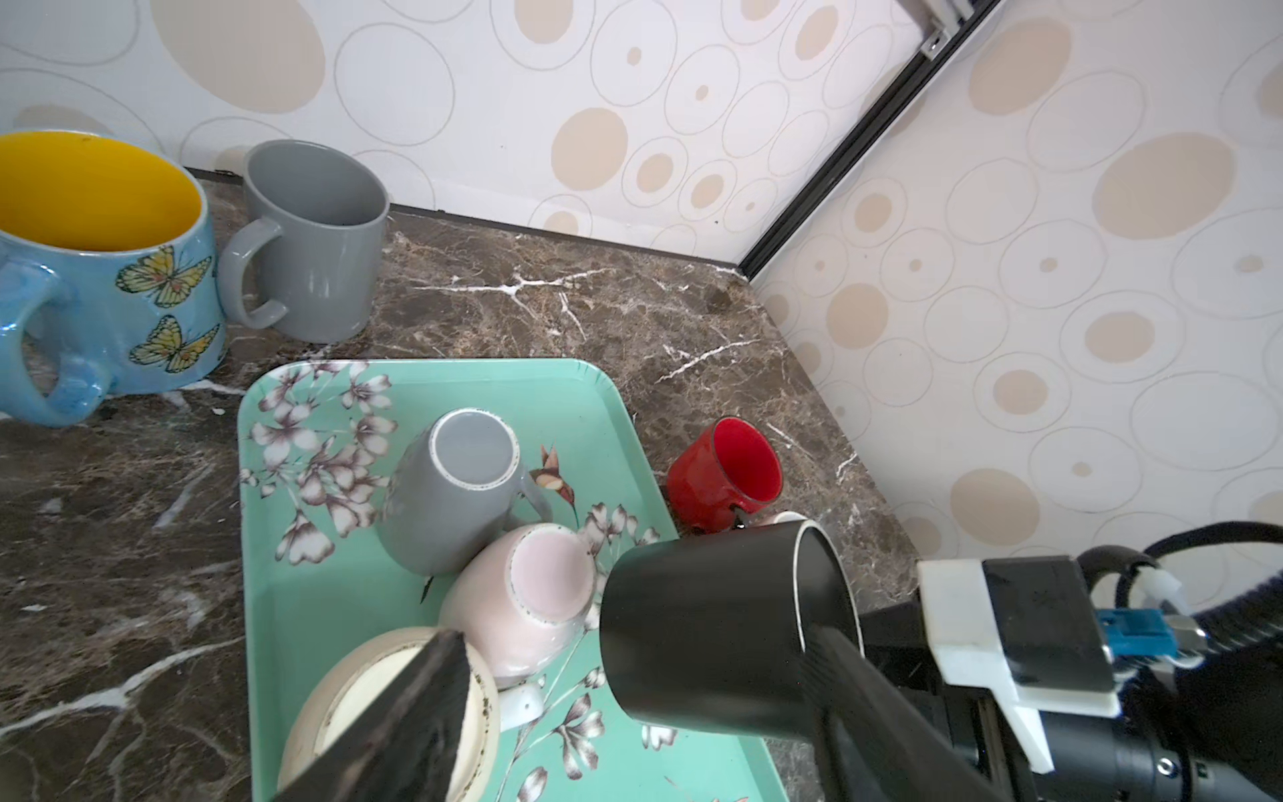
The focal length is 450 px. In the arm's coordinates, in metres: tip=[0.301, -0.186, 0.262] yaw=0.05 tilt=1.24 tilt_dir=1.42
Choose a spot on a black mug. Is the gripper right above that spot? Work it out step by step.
Black mug: pixel (701, 624)
Where the gripper would land: (422, 760)
Gap right in the image ≈ 0.067 m
Gap up in the image ≈ 0.031 m
Image right, in the arm's axes = (cos(yaw), sin(yaw)) = (cos(0.05), sin(0.05)) = (0.999, 0.050)
Image up, in the arm's axes = (-sin(yaw), cos(yaw)) = (-0.050, 0.999)
Move = gap right * image right + gap up * image up = 0.067 * (0.999, 0.050) + 0.031 * (-0.050, 0.999) = (0.065, 0.034) m
Goal = tip + move = (0.301, -0.186) + (0.065, 0.034) = (0.366, -0.152) m
Length of the move = sqrt(0.065^2 + 0.034^2) = 0.073 m
Lined up (within 0.02 m)? 0.073 >= 0.02, so no
